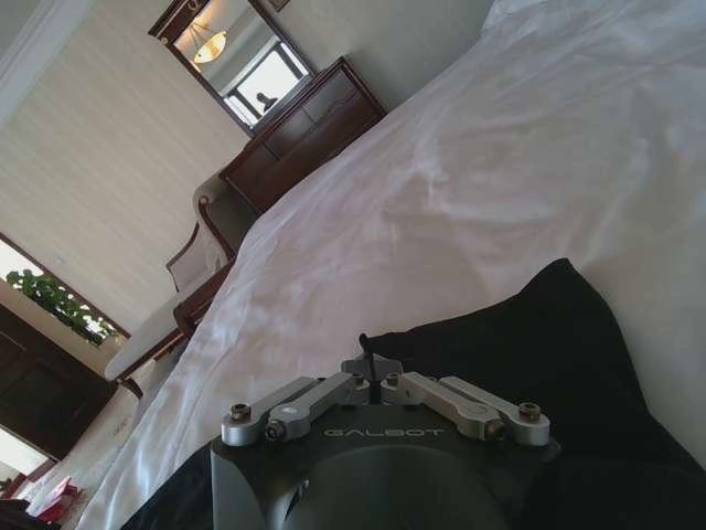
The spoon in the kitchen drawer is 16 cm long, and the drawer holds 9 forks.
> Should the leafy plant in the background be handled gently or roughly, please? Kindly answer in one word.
Gently
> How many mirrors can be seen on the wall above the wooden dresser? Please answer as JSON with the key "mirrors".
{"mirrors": 1}
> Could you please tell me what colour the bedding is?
The bedding is white.
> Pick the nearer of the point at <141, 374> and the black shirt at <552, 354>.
The black shirt at <552, 354>
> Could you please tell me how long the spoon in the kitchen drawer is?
The spoon in the kitchen drawer is 16 cm long.
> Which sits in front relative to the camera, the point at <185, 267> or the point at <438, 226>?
The point at <438, 226>
